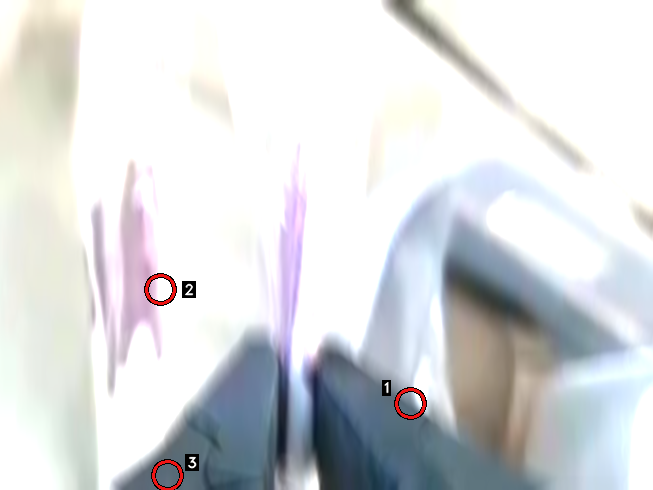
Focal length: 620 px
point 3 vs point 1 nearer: point 3
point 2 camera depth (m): 0.21
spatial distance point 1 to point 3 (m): 0.04
